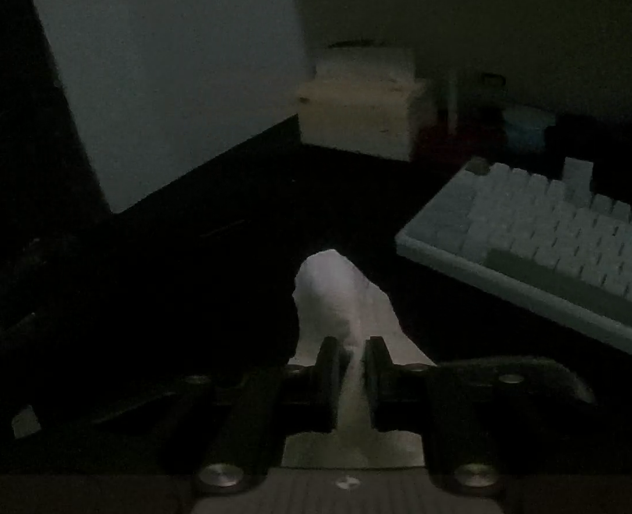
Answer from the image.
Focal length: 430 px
(1) What's the extra depth of the spot at x=260, y=97 beyond the spot at x=445, y=121 (inches)?
Solution: Depth difference is 13.3 inches.
(2) What's the distance from my viewpoint to the spot at x=186, y=180 (inches)?
Solution: 20.3 inches from the camera.
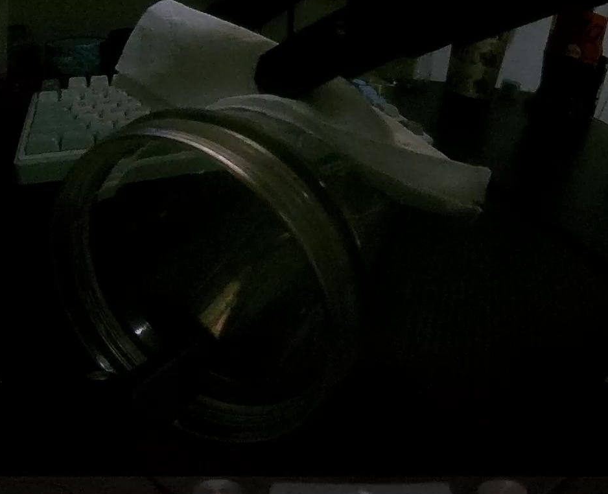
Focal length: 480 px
(3) What's the extra depth of the spot at x=24, y=18 beyond the spot at x=336, y=157 (inches)?
Solution: Depth difference is 11.9 inches.
(4) What's the distance from my viewpoint to the spot at x=250, y=61 (inches)?
Solution: 6.6 inches from the camera.
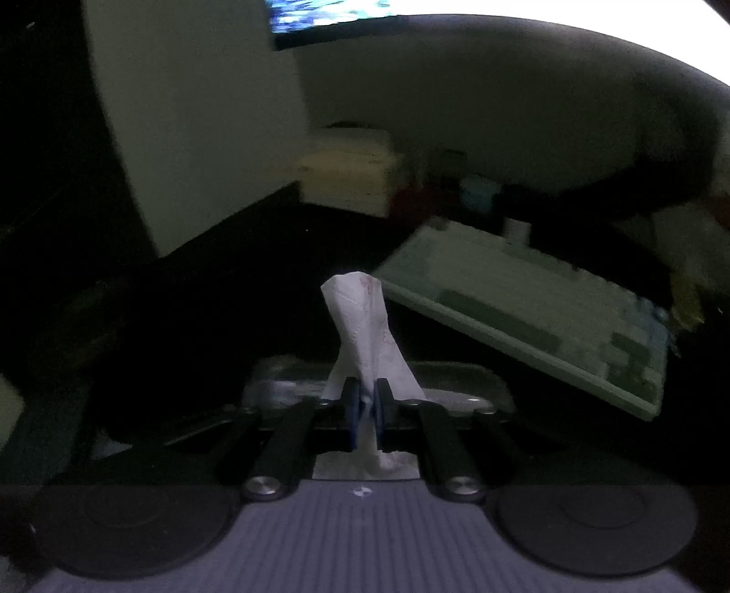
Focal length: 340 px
(5) What's the extra depth of the spot at x=165, y=80 beyond the spot at x=387, y=209 (inches)?
Solution: Depth difference is 11.8 inches.
(6) What's the distance from my viewpoint to the spot at x=599, y=156 (inches)?
Solution: 13.9 inches from the camera.
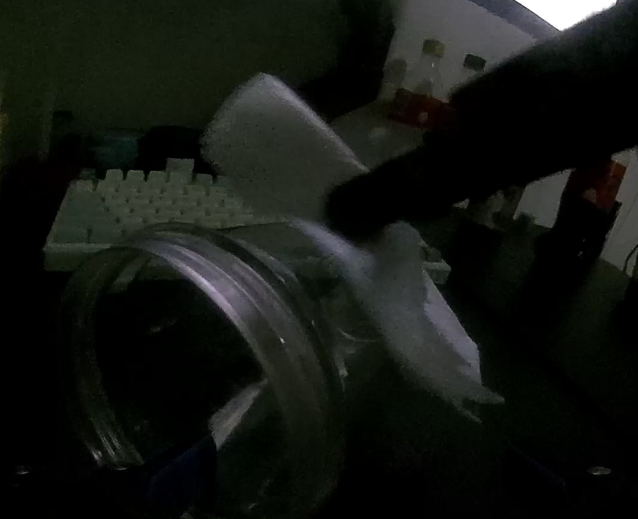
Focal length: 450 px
(7) What's the extra depth of the spot at x=67, y=55 beyond the spot at x=345, y=161 (inches)?
Solution: Depth difference is 11.7 inches.
(8) What's the distance from my viewpoint to the spot at x=267, y=173 (inches)?
Solution: 7.6 inches from the camera.
